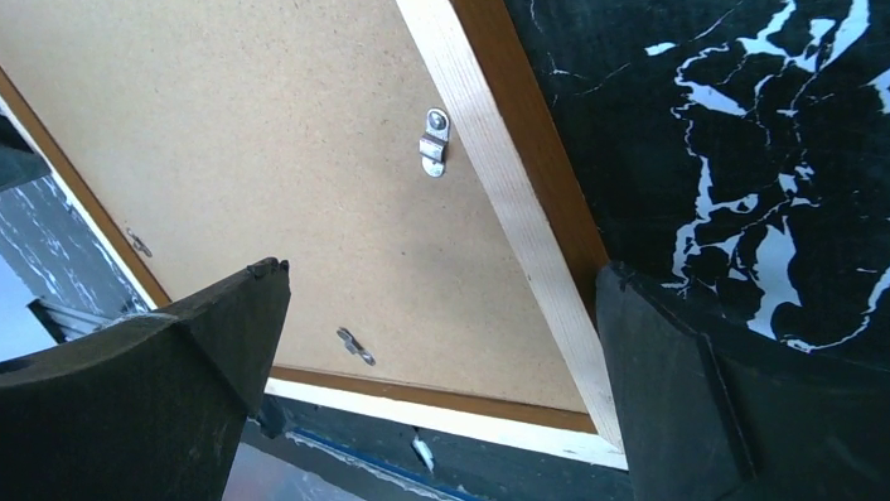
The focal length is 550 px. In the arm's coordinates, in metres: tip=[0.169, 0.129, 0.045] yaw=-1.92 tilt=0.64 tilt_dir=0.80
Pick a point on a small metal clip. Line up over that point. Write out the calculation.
Small metal clip: at (436, 162)
Where the gripper would land: (484, 225)
Gap right in the image ≈ -0.016 m
Gap up in the image ≈ 0.018 m
Image right, in the arm's axes = (cos(yaw), sin(yaw)) = (cos(-1.92), sin(-1.92)) = (-0.342, -0.940)
Image up, in the arm's axes = (-sin(yaw), cos(yaw)) = (0.940, -0.342)
Move = gap right · image right + gap up · image up = -0.016 · (-0.342, -0.940) + 0.018 · (0.940, -0.342) = (0.022, 0.009) m
Target = tip + move = (0.169, 0.129) + (0.022, 0.009) = (0.191, 0.138) m
Length of the move = √(0.022² + 0.009²) = 0.024 m
Lined up already (within 0.02 m)? 0.024 ≥ 0.02, so no
